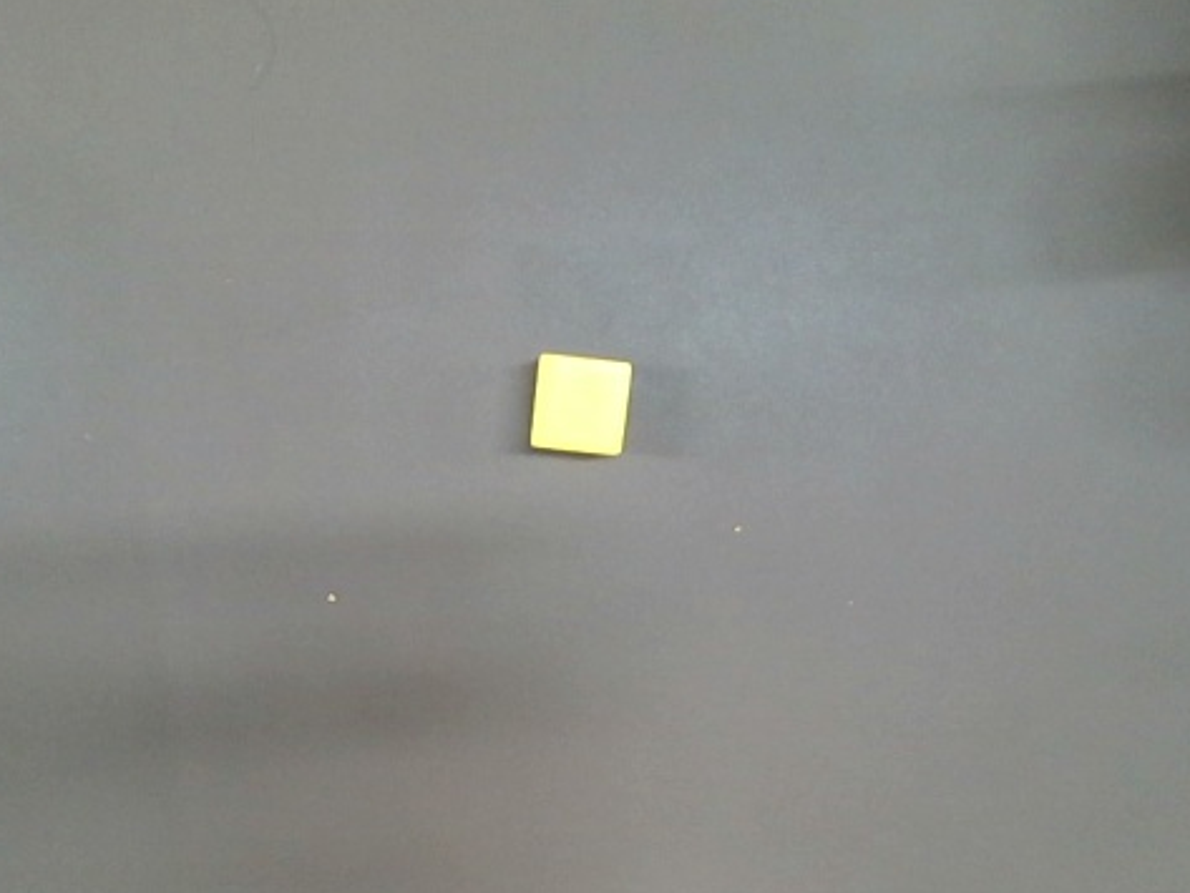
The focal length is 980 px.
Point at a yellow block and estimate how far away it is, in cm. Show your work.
Location: (584, 393)
Edges: (575, 450), (586, 358)
Size in the image = √((586 - 575)² + (450 - 358)²) = 93 px
True size ≈ 4.9 cm
Depth = focal length · true size / size in the image = 980 · 4.9 / 93 = 51.6 cm
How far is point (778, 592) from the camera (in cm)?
58.3
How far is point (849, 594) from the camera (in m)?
0.581
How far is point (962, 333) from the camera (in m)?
0.551
